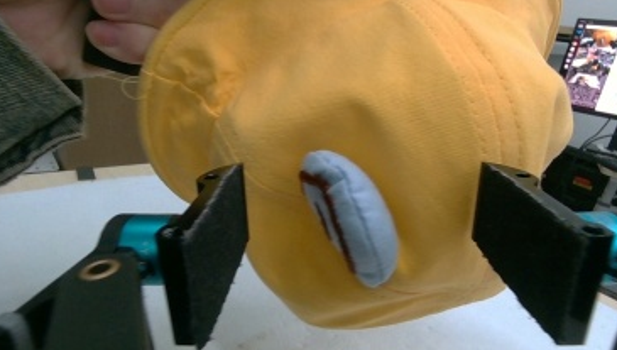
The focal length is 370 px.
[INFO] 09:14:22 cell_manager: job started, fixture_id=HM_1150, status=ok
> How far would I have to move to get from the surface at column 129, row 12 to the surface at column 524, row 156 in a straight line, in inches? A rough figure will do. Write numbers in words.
six inches
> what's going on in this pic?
A hand is holding a yellow fabric hat with a pale grey oval patch up in front of a black gripper, over a white surface.
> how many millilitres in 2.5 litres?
2.5 litres is 2500 millilitres.
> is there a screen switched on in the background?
Yes, at the right edge.
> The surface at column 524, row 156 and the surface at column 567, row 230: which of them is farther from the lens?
the surface at column 524, row 156
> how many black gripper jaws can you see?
There are two black gripper jaws.
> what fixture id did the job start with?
HM_1150
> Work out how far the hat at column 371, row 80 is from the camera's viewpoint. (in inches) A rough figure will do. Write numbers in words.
five inches
